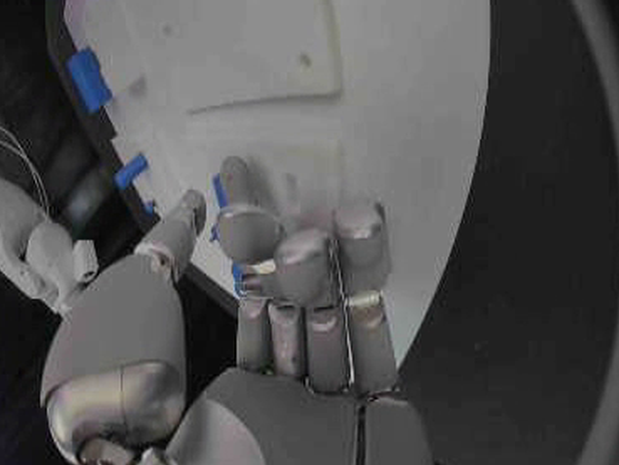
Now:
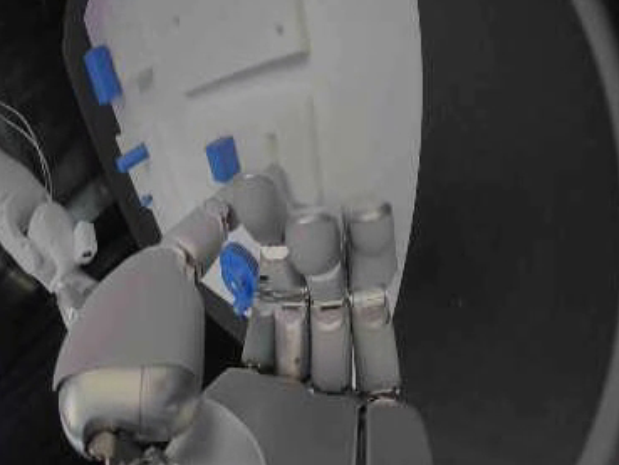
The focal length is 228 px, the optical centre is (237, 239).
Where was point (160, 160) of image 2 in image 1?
[162, 171]
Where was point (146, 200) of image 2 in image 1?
[151, 207]
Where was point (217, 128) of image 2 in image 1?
[226, 152]
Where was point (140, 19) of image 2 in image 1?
[126, 24]
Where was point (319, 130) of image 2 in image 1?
[349, 176]
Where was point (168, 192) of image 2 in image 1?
[174, 202]
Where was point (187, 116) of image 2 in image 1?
[190, 133]
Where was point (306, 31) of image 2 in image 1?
[341, 62]
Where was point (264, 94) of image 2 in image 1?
[283, 126]
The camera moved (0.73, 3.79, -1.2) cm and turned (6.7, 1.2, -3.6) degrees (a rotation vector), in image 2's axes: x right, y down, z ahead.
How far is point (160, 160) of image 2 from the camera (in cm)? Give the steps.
In image 1: (162, 171)
Lens distortion: too large to triangulate
Depth ≈ 24.2 cm
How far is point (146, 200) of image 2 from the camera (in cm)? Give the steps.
In image 1: (151, 207)
Lens distortion: too large to triangulate
Depth ≈ 31.9 cm
